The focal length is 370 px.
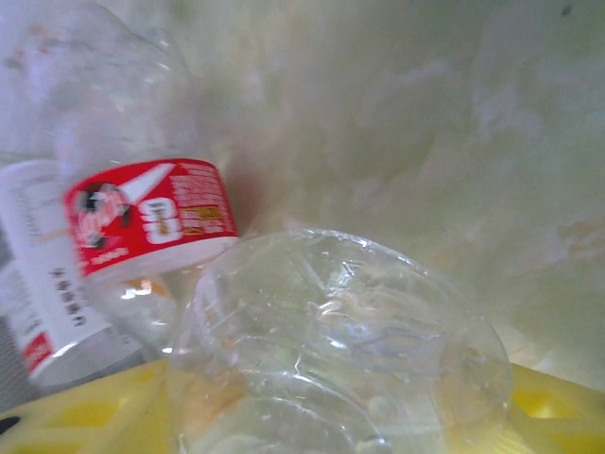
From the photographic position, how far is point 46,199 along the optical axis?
0.173 meters

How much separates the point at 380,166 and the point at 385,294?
0.139 ft

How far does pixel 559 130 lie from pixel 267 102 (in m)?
0.101

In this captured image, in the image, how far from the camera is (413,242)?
0.384 ft

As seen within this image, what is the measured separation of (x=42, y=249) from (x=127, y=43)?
9.7 cm

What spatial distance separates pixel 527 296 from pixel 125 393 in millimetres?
100

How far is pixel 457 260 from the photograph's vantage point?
0.359 ft

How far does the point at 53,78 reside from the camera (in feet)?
0.457

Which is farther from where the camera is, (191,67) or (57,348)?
(191,67)

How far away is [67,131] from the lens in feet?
0.436

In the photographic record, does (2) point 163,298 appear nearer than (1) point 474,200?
No

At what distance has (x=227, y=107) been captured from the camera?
16.3 centimetres

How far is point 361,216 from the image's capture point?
0.127m

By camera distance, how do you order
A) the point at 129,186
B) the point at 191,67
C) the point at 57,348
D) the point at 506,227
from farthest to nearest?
the point at 191,67 → the point at 57,348 → the point at 129,186 → the point at 506,227

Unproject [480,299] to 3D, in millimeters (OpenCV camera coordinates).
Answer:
(51, 21, 106)

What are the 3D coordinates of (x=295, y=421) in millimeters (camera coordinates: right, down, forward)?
(-2, 42, 79)

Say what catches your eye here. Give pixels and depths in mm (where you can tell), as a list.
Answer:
- clear bottle (339, 332)
- table (425, 113): 111 mm

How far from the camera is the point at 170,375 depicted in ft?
0.273
